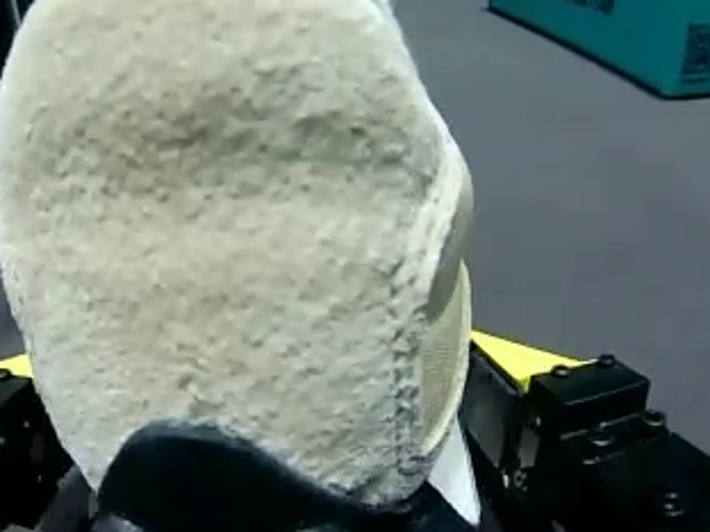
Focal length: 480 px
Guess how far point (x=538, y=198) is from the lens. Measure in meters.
Looks like 0.216 meters.
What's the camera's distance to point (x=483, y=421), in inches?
The camera is 4.2 inches from point (x=483, y=421).
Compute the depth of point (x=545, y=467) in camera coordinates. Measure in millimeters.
The camera is 78 millimeters from point (x=545, y=467).
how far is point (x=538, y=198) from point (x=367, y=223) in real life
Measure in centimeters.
About 18.6 centimeters.
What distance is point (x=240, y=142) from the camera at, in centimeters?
The camera is 4.8 centimeters from point (x=240, y=142).
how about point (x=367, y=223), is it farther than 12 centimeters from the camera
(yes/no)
No.
